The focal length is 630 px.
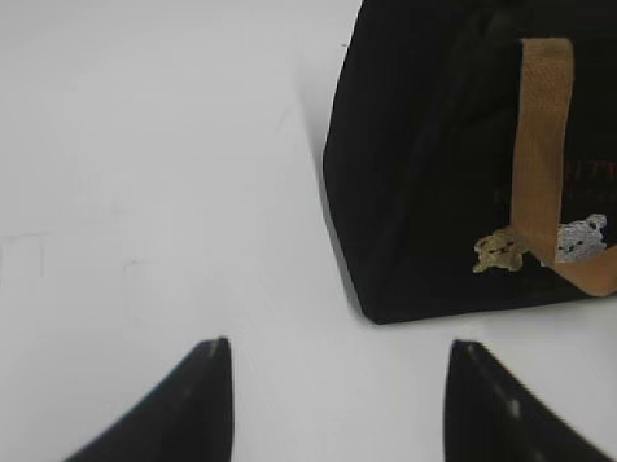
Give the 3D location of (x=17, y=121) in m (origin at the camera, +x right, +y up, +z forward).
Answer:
(-0.201, 0.077, 0.450)

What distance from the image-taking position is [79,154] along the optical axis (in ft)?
1.441

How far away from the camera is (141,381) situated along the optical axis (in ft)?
1.156

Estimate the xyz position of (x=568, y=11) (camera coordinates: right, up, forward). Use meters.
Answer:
(0.124, 0.105, 0.298)

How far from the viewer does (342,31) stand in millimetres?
549

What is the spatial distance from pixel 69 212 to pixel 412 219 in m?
0.221

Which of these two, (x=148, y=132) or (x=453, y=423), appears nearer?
(x=453, y=423)

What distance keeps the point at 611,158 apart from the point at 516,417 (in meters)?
0.276

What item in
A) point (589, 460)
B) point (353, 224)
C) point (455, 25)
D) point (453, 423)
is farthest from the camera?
point (353, 224)

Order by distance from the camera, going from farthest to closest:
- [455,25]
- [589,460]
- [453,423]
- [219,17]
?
[219,17] > [455,25] > [453,423] > [589,460]

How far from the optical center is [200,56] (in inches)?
20.06

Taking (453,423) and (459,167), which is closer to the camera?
(453,423)

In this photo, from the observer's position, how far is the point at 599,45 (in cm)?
28.6

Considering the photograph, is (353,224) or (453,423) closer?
(453,423)

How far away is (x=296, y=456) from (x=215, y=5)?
15.05 inches

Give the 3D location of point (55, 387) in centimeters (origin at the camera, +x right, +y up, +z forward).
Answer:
(-13.4, -8.3, 34.6)

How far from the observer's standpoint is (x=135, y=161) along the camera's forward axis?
0.442 m

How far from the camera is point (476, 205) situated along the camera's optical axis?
0.332 meters

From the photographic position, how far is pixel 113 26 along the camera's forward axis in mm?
517

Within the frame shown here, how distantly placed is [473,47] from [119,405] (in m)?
0.253

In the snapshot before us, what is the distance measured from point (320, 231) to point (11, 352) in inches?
7.66

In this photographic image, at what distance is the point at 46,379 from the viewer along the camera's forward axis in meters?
0.348

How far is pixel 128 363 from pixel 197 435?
28.0 centimetres
